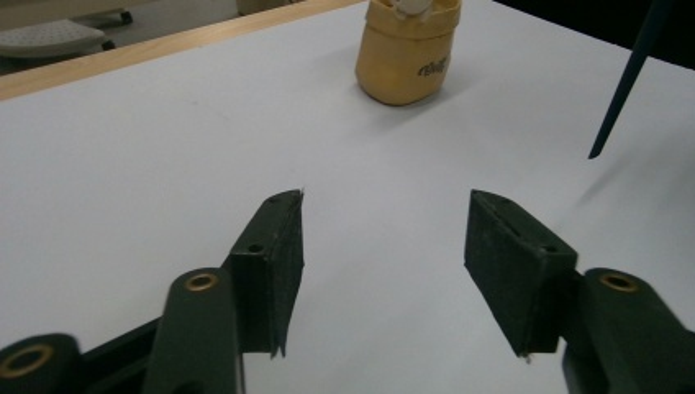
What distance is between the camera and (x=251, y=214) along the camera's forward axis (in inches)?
8.97

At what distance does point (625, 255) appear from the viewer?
0.216 m

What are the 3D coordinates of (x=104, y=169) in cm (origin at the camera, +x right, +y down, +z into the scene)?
(-17.2, -1.9, 24.9)

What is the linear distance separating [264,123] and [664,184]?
307 mm

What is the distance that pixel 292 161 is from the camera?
0.263 metres

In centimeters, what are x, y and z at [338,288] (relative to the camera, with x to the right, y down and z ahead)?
(-0.5, 5.0, 19.5)

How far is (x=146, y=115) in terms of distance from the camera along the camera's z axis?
0.963 ft

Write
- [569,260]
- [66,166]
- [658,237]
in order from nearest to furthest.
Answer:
[569,260] < [658,237] < [66,166]

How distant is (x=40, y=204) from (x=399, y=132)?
0.837 ft

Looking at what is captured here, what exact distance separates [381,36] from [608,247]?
0.218 metres

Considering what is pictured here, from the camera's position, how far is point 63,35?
142.7 centimetres

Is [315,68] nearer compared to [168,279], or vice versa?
[168,279]

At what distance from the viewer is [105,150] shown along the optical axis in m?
0.263

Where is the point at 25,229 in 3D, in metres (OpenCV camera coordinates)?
(-0.195, 0.019, 0.214)

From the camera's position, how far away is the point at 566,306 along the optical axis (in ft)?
0.234

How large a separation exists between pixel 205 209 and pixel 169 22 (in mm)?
1946

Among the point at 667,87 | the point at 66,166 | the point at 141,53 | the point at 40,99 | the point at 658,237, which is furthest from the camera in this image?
the point at 141,53

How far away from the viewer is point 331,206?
0.770 ft

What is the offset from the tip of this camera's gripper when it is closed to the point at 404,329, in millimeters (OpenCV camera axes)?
(19, 60, 67)

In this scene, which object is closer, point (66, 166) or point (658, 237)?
point (658, 237)

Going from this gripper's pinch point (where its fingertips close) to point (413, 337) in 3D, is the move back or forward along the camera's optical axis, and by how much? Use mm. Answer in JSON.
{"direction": "forward", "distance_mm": 65}

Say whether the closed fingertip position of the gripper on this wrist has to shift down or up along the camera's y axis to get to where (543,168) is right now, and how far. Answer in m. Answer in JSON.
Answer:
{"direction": "up", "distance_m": 0.029}

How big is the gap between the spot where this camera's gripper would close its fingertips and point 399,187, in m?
0.138

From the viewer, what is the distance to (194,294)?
6.5cm

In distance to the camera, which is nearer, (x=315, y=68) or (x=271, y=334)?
(x=271, y=334)

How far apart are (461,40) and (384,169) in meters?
0.250

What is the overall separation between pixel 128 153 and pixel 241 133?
0.272 feet
